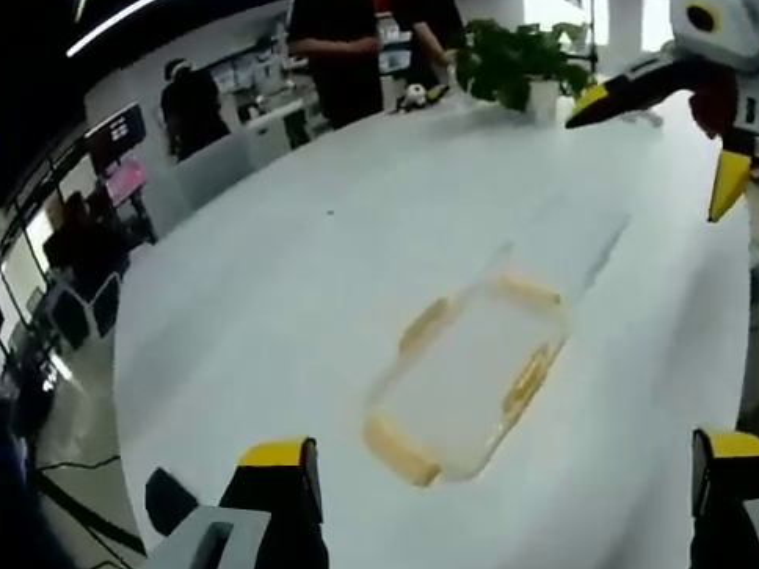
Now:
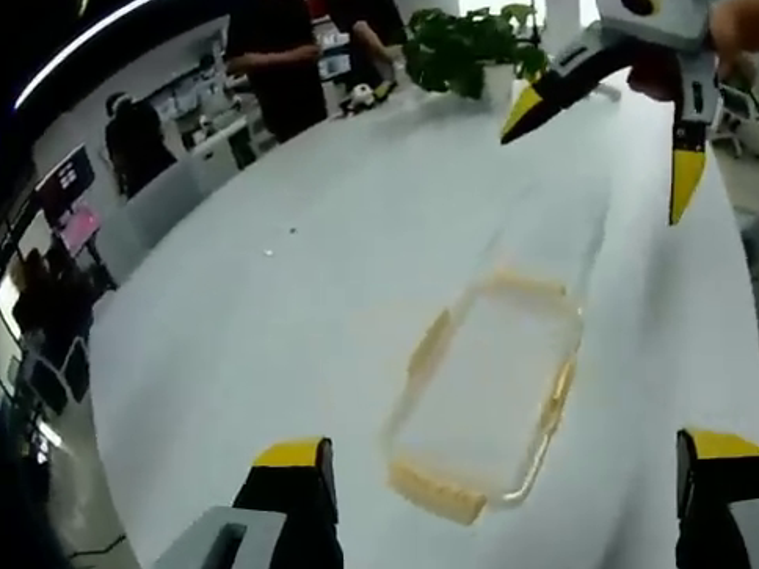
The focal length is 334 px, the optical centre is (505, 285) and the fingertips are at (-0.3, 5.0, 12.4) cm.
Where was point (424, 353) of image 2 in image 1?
[415, 333]
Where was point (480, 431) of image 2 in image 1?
[450, 409]
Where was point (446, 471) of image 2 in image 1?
[411, 437]
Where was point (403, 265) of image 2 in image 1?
[420, 257]
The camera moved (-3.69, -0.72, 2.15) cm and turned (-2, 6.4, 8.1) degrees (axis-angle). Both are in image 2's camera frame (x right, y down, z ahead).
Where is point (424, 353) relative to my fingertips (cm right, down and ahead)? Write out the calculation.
Same point in image 1: (415, 333)
Lens distortion: small
With the camera's turn undone = (415, 333) rotated by (2, -6.4, -8.1) degrees = (381, 338)
Disparity in x = 381 - 424 = -43 px
Pixels from centre = 381 - 505 = -124 px
Depth = (focal length * move right - pixels from centre * move ahead) / disparity = (334 * (-3.69) - (-124) * 2.15) / (-43) = (-1232.46 - (-266.6)) / (-43) = -965.86 / (-43) = 22.5 cm
Right of the camera: about -5.6 cm
Down from the camera: about 4.7 cm
Offset = (right, down, depth) - fingertips = (-5.6, 4.7, 22.5) - (-0.3, 5.0, 12.4) = (-5.3, -0.3, 10.1) cm
Is that point where the fingertips would close? no
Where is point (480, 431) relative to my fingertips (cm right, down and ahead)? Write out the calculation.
Same point in image 1: (450, 409)
Lens distortion: small
With the camera's turn undone = (450, 409) rotated by (2, -6.4, -8.1) degrees = (429, 408)
Disparity in x = 429 - 480 = -51 px
Pixels from centre = 429 - 505 = -76 px
Depth = (focal length * move right - pixels from centre * move ahead) / disparity = (334 * (-3.69) - (-76) * 2.15) / (-51) = (-1232.46 - (-163.4)) / (-51) = -1069.06 / (-51) = 21.0 cm
Right of the camera: about -1.7 cm
Down from the camera: about 9.9 cm
Offset = (right, down, depth) - fingertips = (-1.7, 9.9, 21.0) - (-0.3, 5.0, 12.4) = (-1.4, 4.9, 8.6) cm
Is that point where the fingertips would close? no
